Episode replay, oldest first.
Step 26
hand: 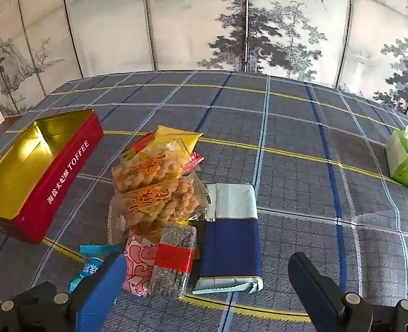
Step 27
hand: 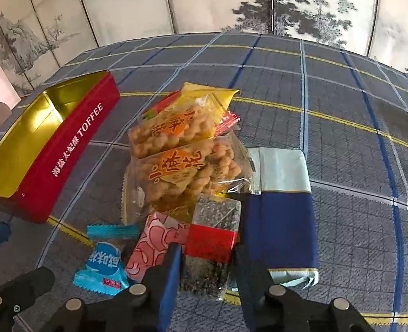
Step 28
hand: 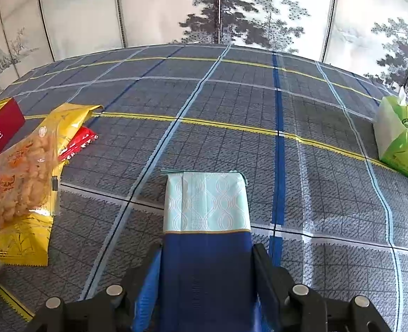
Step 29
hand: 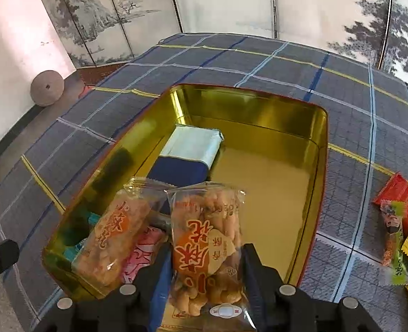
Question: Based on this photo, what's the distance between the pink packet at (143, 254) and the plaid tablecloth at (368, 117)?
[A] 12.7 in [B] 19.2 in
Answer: A

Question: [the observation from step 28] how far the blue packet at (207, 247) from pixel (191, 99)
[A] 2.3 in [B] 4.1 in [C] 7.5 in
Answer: C

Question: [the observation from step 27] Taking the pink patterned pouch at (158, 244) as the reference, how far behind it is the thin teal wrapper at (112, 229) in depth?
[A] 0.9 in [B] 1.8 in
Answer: A

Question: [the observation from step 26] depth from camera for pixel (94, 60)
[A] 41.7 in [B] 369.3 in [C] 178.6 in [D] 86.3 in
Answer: A

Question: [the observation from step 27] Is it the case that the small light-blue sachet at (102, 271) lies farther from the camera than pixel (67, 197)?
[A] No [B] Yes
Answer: A

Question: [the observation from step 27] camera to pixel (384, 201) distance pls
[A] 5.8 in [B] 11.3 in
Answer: A

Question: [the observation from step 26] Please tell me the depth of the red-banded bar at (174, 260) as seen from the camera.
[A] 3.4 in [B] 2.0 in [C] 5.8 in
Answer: C

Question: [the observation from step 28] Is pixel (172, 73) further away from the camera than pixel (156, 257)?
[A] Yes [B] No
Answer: A

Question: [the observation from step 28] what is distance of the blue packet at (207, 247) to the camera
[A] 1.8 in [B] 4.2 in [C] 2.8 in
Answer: B

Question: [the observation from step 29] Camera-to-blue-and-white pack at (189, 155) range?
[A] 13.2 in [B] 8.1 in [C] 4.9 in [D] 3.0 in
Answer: B

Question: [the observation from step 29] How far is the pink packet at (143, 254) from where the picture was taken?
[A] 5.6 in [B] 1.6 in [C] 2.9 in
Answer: A

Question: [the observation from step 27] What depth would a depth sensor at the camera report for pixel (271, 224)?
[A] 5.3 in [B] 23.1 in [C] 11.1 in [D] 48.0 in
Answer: A

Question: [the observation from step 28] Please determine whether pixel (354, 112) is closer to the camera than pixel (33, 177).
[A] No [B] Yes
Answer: A

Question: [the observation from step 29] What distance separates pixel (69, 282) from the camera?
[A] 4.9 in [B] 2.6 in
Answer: A

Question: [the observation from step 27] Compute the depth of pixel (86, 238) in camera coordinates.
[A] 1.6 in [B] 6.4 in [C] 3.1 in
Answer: B

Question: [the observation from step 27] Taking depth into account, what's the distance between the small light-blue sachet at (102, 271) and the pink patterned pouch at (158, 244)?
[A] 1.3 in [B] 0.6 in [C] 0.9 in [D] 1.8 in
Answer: D

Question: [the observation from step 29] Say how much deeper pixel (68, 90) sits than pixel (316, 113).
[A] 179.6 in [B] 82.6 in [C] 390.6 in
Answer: B

